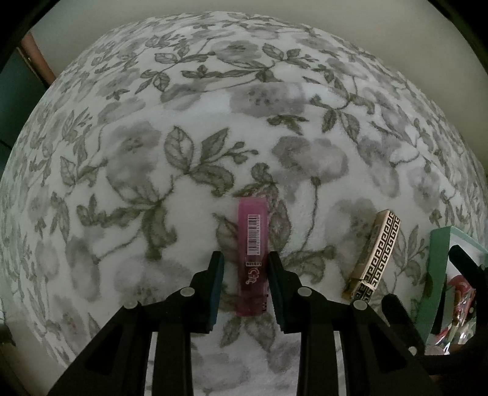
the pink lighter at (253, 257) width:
17 mm
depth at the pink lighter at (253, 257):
115 mm
